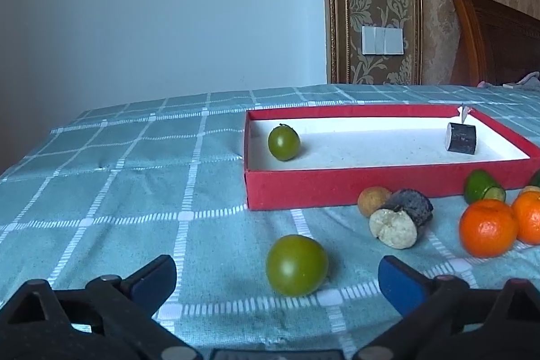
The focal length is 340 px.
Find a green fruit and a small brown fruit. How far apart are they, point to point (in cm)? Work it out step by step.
Green fruit: pixel (296, 265), depth ≈ 16.8 cm
Small brown fruit: pixel (371, 198), depth ≈ 23.7 cm
Gap across the image ≈ 6.6 cm
Depth gap = 23.7 - 16.8 = 6.9 cm
Distance = √(gap across the image² + depth gap²) = √(6.6² + 6.9²) = 9.5 cm
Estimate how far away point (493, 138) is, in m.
0.366
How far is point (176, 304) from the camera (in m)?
0.173
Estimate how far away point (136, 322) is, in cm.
7.1
